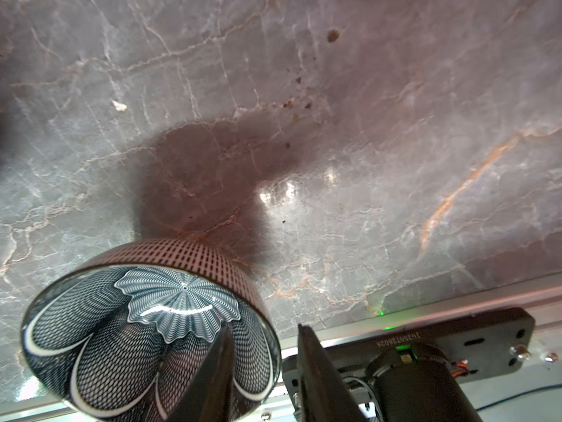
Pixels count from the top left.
1. Which sits closer to the camera, the spot at pixel 262,400 or the spot at pixel 441,310, in this frame?
The spot at pixel 262,400
2. Work out how far the spot at pixel 380,90 is from the spot at pixel 441,310. Use m. Roughly is fine.
0.18m
3. Estimate depth: the spot at pixel 508,63. Use m. Roughly is fine.
0.12m
4. Could you check which is nearer to the camera, the spot at pixel 133,19 or the spot at pixel 149,280?
The spot at pixel 133,19
5. How far is the spot at pixel 262,400 away from the spot at pixel 488,77, in m? Roughly is fine.
0.19m
6. i need the depth for the spot at pixel 380,90
Use m. Roughly is fine.
0.12m
7. If you measured straight from the spot at pixel 508,63 to the spot at pixel 133,19 with a ruler, what would you get, in m? Roughly is fine.
0.18m
8. What depth would a depth sensor at the camera report for the spot at pixel 488,77, in m? Roughly is fine.
0.13m
